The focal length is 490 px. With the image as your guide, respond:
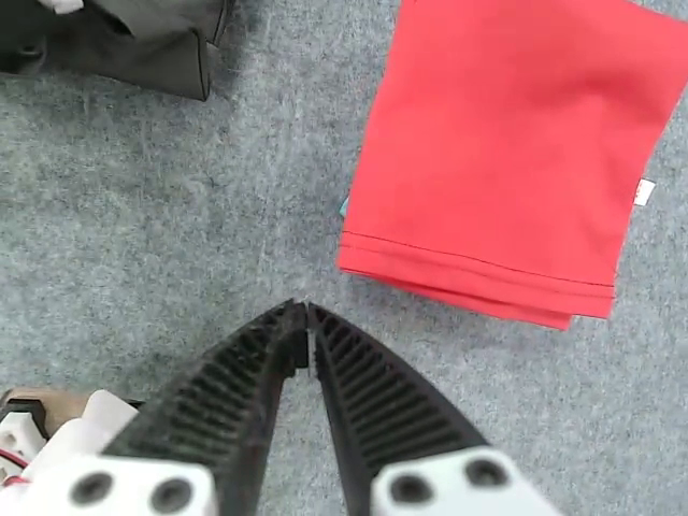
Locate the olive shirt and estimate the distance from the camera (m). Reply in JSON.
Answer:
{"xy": [129, 43], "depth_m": 0.227}

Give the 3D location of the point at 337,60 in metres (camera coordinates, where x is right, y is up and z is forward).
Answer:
(-0.001, 0.111, 0.285)

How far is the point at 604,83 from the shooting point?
24.3 centimetres

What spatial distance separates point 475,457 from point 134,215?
224mm

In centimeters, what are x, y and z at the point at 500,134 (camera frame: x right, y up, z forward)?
(8.3, 6.0, 24.9)

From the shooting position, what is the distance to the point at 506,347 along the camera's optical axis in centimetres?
34.3

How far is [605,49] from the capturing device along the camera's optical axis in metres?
0.236

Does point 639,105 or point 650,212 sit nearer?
point 639,105

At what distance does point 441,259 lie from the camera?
24.5cm

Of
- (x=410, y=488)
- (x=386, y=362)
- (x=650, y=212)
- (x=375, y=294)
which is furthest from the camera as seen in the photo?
(x=650, y=212)

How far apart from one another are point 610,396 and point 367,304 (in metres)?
0.225

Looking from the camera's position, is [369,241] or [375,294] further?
[375,294]

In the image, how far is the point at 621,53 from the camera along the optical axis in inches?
9.26

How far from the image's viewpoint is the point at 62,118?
0.791ft

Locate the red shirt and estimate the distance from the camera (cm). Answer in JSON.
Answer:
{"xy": [505, 151], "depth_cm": 25.0}

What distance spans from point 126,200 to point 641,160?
26.6cm

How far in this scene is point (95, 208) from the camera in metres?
0.249

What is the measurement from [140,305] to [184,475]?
20.4cm

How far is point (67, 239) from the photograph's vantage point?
9.68 inches
